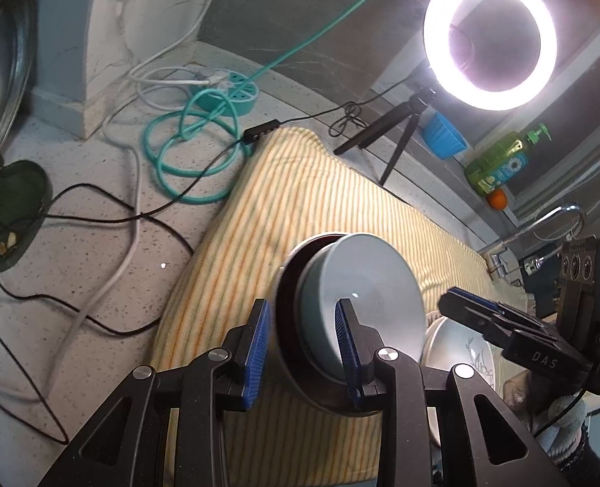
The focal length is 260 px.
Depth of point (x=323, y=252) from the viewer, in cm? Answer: Approx. 16.7 cm.
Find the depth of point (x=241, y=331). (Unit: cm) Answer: Approx. 9.5 cm.
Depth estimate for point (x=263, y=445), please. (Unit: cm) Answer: Approx. 16.3 cm.
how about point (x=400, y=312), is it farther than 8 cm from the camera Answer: Yes.
